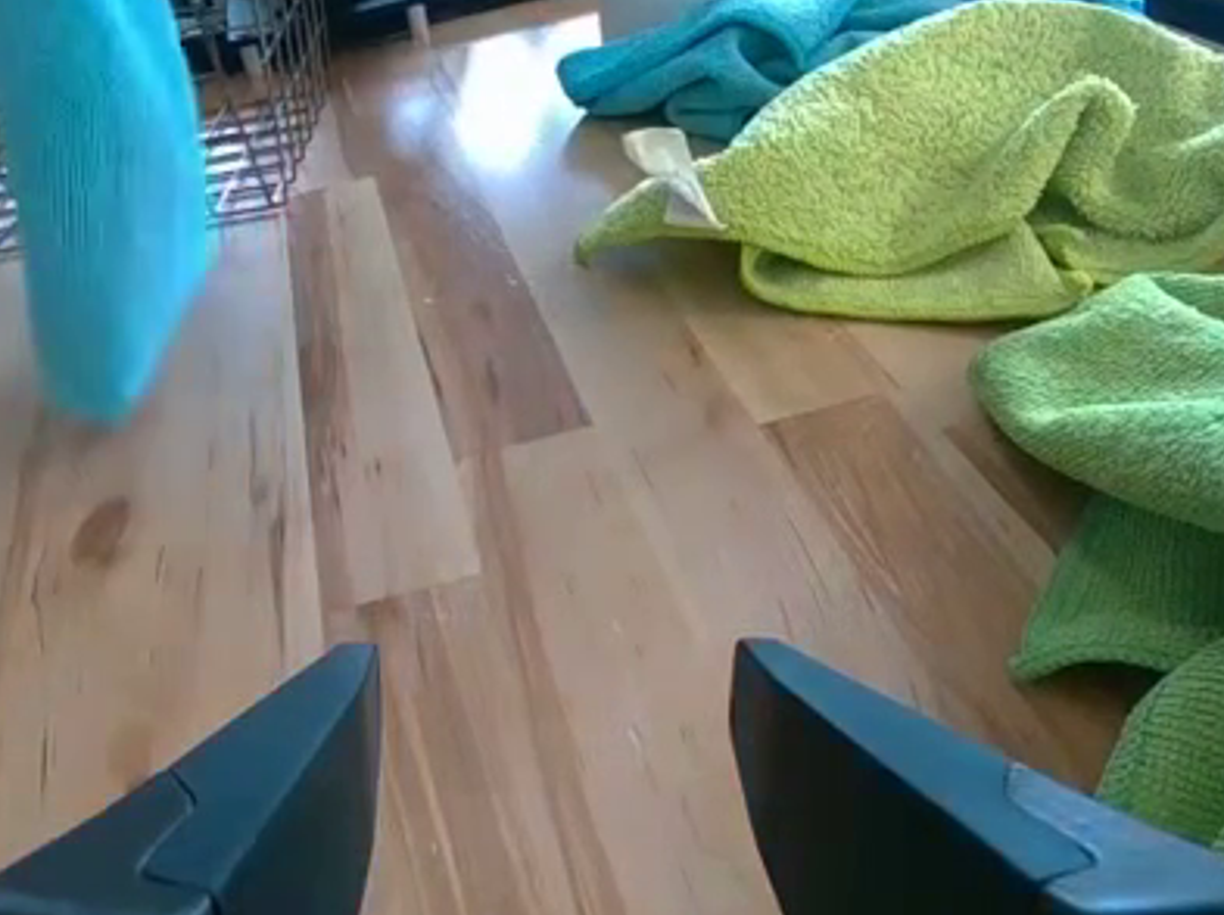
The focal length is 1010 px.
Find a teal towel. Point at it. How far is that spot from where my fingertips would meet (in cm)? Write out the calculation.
Where the fingertips would meet: pixel (569, 682), depth ≈ 10.9 cm
Teal towel: pixel (85, 57), depth ≈ 28.3 cm
Forward = object depth − fingertip depth = 28.3 − 10.9 = 17.4 cm
Right of the fingertips ≈ -11.9 cm
Down from the fingertips ≈ -14.7 cm
Total distance = √(forward² + right² + down²) = √(17.4² + (-11.9)² + (-14.7)²) = 25.7 cm
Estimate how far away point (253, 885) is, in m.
0.064
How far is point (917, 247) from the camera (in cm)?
32.9
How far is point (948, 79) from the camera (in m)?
0.353
